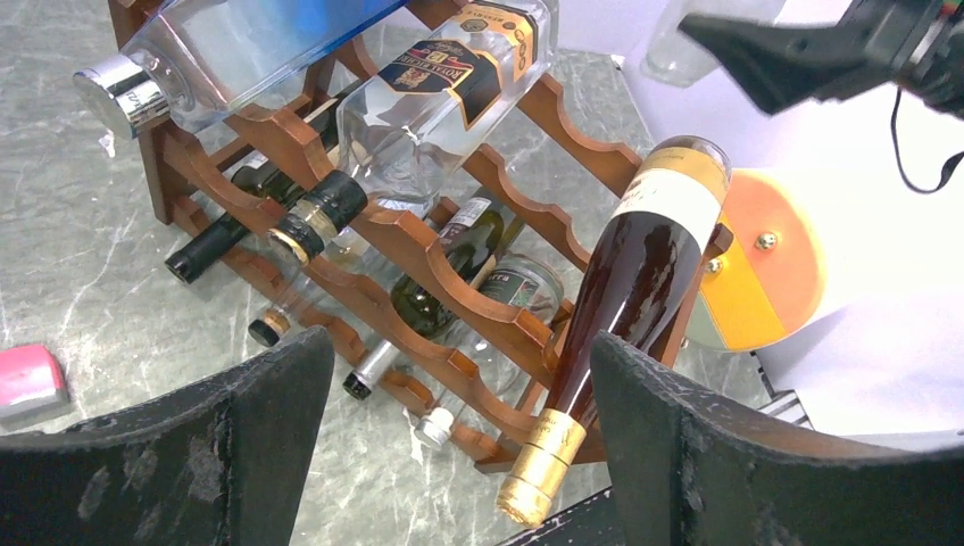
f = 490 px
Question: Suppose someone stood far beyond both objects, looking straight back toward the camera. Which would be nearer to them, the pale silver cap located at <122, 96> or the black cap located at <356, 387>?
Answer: the black cap

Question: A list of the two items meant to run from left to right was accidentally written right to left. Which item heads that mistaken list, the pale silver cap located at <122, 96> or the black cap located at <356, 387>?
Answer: the black cap

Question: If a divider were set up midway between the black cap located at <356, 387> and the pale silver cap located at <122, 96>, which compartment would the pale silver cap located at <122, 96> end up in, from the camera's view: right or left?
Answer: left

